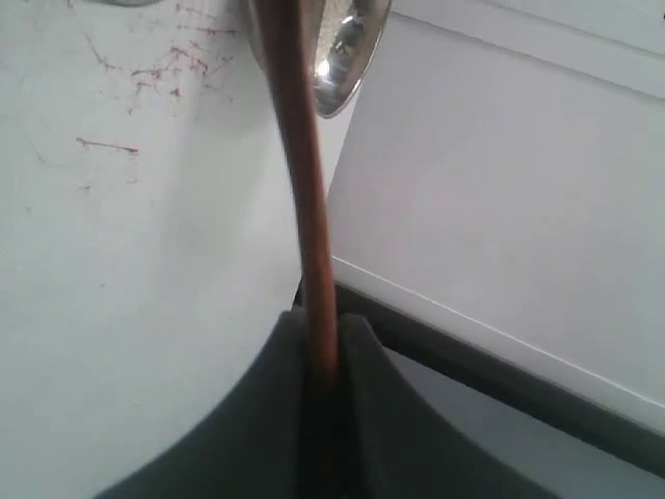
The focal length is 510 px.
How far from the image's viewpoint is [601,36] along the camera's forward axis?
0.858 meters

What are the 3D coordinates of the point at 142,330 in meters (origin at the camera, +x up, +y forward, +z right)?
(-0.069, 0.342, -0.125)

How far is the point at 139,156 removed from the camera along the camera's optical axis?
0.278m

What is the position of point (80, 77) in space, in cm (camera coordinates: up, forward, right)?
(6.4, 22.3, -10.8)

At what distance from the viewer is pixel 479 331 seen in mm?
1026

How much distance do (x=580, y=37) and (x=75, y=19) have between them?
2.851 feet

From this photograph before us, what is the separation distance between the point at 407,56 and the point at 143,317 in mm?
757

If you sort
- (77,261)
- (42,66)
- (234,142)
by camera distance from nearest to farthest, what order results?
(42,66) < (77,261) < (234,142)

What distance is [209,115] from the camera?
1.086ft

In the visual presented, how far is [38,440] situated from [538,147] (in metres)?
0.868

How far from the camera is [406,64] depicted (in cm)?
94.7

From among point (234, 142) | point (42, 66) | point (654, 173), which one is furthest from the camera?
point (654, 173)

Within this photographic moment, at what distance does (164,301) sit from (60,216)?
0.428ft

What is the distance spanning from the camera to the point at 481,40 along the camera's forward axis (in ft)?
2.969

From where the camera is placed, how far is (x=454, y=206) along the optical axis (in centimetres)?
98.3

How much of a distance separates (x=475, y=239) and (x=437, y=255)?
3.08 inches

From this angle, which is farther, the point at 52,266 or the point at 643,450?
the point at 643,450

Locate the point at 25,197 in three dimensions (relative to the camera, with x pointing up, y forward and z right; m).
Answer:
(0.012, 0.217, -0.128)

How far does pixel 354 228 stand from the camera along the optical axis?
3.460ft

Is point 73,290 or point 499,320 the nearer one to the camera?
point 73,290

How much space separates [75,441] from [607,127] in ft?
2.953

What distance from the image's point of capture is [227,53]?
32.6 cm

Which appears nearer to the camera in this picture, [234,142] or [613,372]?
[234,142]
